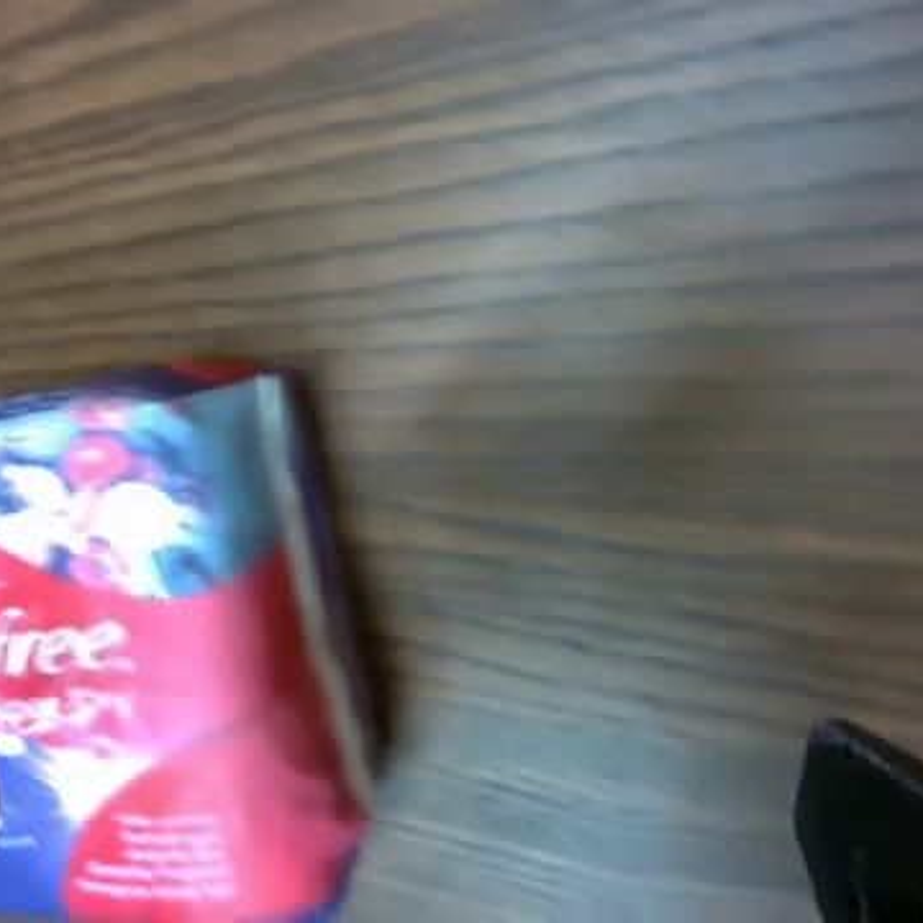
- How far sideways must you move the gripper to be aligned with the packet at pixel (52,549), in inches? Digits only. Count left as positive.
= +2.7
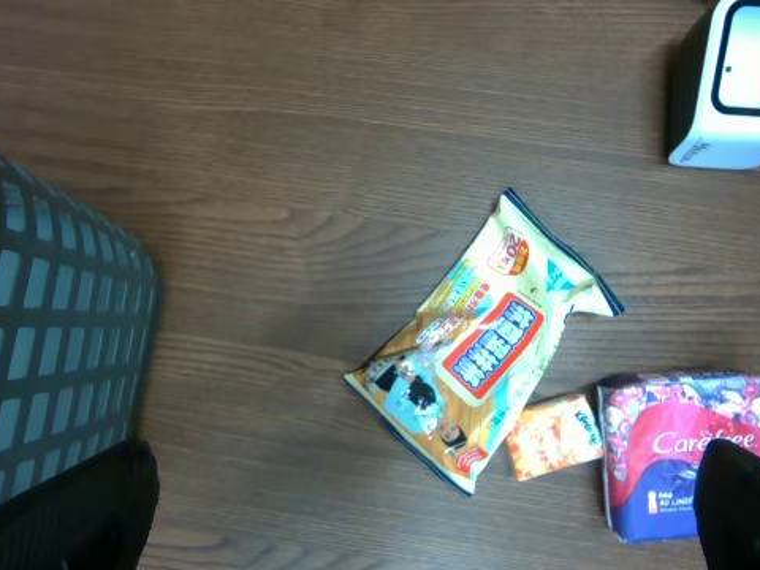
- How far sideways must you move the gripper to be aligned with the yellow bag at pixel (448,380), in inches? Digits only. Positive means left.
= -1.0
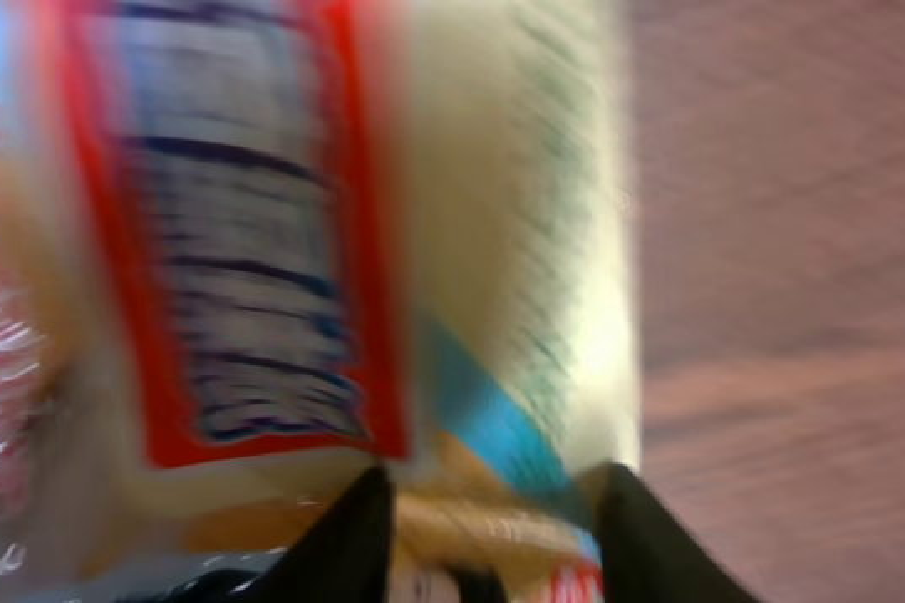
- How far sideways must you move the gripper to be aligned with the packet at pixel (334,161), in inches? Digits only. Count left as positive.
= +1.0
